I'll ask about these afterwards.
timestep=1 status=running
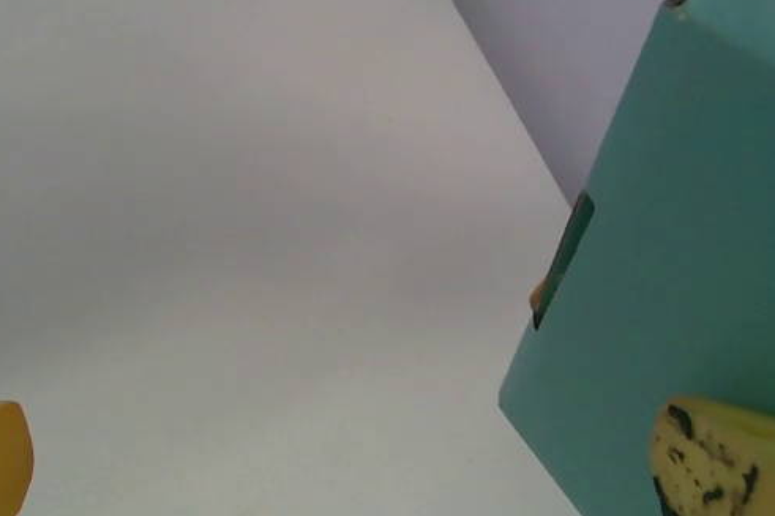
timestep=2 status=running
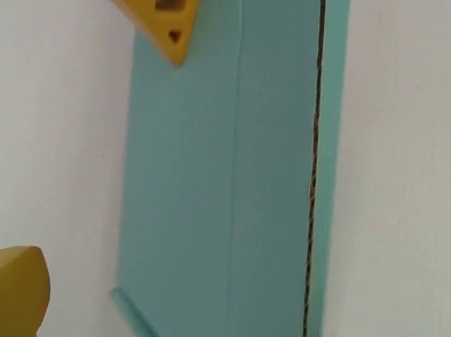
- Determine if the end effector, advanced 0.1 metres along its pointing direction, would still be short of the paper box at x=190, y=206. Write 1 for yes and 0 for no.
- 0
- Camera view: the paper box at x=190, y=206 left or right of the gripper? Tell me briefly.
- Left, no doubt.
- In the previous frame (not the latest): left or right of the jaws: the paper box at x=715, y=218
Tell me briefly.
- Right!
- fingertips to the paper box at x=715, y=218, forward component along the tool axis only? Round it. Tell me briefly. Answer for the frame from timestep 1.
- 0.01 metres or so.
